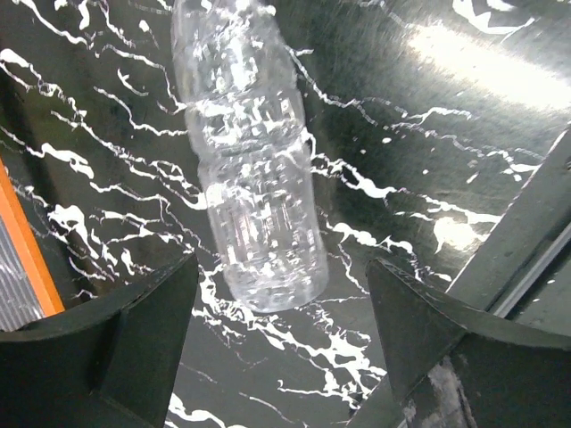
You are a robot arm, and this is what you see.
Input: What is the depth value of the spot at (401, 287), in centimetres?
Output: roughly 11.1 cm
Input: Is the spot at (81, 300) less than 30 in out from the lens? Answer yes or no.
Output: yes
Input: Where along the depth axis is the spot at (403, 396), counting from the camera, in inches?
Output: roughly 4.3 in
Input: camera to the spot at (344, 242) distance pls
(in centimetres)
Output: roughly 23.7 cm
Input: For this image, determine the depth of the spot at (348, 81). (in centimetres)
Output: roughly 20.5 cm
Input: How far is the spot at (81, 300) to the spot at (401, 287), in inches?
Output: roughly 12.7 in
